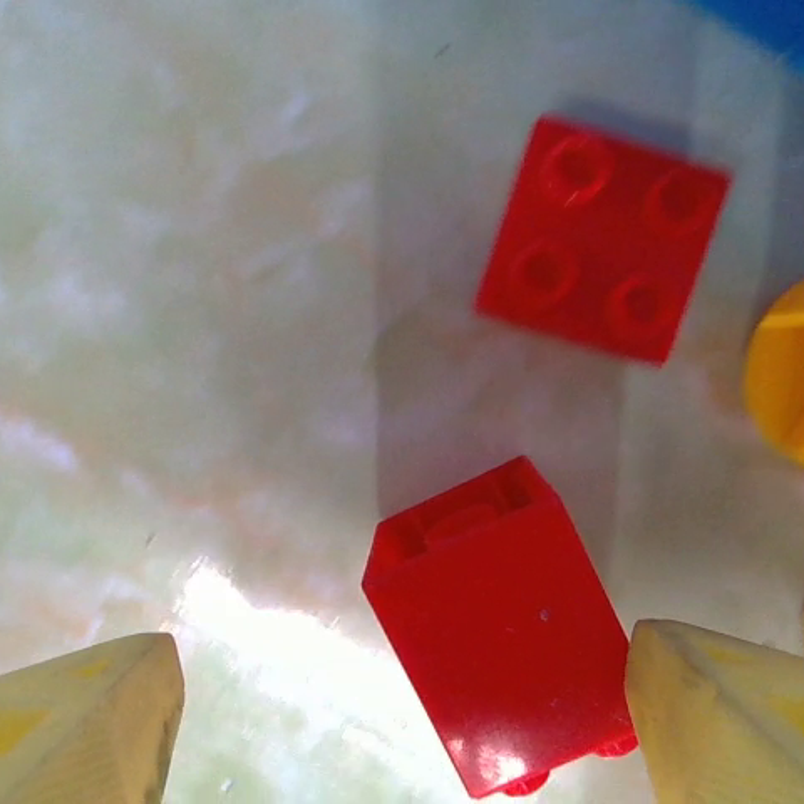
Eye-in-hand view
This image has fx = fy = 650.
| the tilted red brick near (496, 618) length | 48 millimetres |
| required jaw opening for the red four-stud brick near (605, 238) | 31 millimetres |
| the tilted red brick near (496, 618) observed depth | 96 millimetres |
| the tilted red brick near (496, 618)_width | 31 millimetres |
